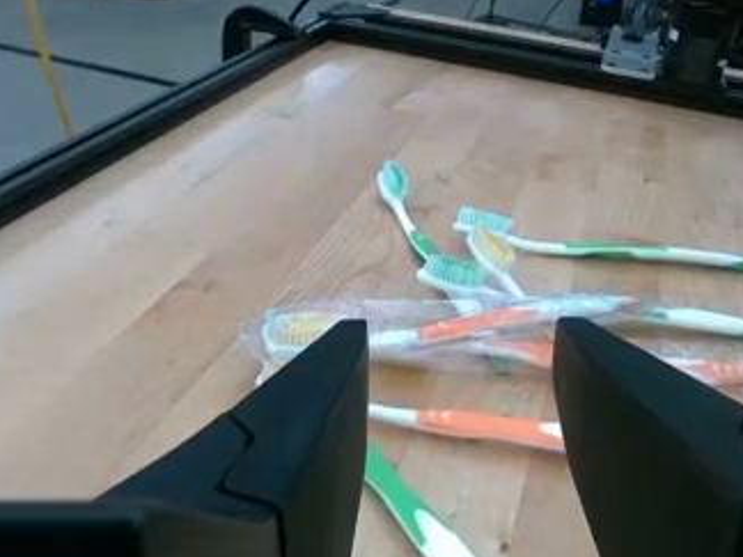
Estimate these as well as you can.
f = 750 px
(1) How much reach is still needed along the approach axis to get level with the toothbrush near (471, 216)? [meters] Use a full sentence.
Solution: In the pointing direction, the distance still to close between the jaws and the toothbrush near (471, 216) is 0.312 m.
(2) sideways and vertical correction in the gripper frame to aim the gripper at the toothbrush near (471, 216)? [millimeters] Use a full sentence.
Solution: The alignment correction needed for the toothbrush near (471, 216) in the gripper frame is 37 mm right and 94 mm down.
